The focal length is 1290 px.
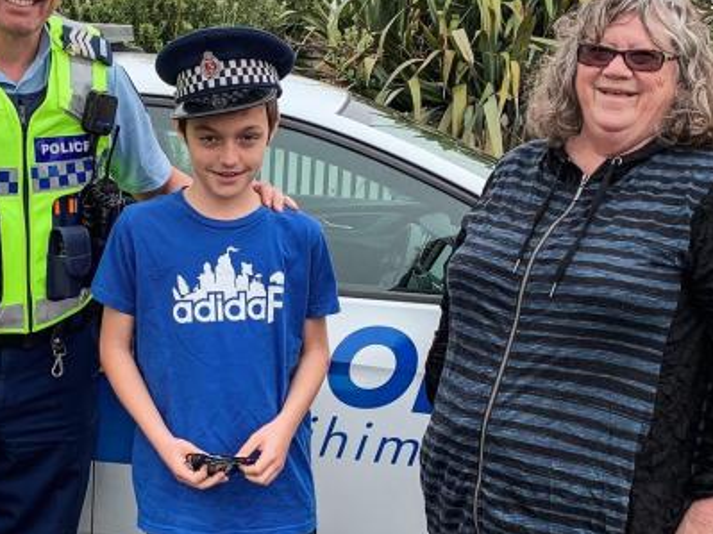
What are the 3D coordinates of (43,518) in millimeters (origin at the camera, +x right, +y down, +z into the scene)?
(-624, 505, 2511)

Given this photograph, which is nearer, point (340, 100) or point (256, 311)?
point (256, 311)

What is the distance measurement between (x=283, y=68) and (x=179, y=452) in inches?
28.1

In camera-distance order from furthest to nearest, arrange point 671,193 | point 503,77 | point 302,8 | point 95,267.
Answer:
point 302,8, point 503,77, point 95,267, point 671,193

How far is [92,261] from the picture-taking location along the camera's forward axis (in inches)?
93.9

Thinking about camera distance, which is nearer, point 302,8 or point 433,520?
point 433,520

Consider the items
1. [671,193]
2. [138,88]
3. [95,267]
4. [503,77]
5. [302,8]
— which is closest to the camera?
[671,193]

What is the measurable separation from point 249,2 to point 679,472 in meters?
5.26

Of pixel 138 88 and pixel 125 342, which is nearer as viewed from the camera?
pixel 125 342

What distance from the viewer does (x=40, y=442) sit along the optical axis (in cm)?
243

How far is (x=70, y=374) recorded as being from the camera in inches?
95.9

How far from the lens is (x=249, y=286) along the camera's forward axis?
7.38 ft

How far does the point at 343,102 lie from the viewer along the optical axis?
10.2ft

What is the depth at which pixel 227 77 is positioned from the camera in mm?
2203

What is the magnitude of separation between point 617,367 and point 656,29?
1.66 ft

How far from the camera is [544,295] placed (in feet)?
6.67

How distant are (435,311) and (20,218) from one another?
2.97ft

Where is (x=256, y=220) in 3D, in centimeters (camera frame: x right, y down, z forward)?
(-18, -8, 226)

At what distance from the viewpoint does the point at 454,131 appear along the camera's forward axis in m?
6.50

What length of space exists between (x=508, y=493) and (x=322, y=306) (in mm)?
471

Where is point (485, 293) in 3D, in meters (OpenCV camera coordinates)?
(0.20, 0.04, 2.13)

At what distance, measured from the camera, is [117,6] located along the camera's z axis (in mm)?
6752

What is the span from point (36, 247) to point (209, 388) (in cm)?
42
